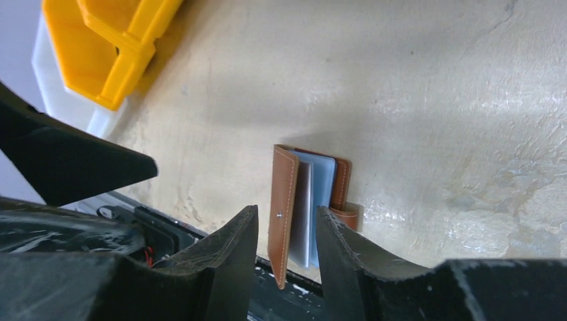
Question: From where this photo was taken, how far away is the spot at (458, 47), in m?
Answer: 0.188 meters.

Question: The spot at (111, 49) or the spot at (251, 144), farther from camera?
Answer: The spot at (111, 49).

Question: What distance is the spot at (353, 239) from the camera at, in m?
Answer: 0.096 meters.

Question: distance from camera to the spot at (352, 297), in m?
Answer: 0.063 meters.

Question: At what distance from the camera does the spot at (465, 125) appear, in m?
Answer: 0.190 meters.

